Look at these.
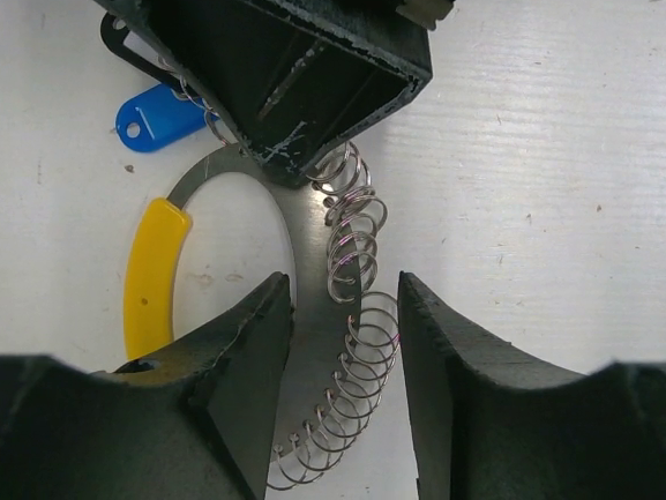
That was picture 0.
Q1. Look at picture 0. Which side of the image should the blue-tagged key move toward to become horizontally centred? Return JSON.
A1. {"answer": "right"}

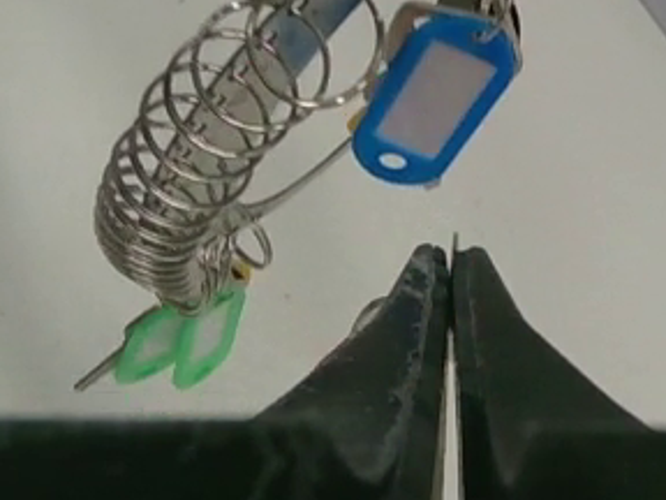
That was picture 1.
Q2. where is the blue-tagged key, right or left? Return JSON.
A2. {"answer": "right"}

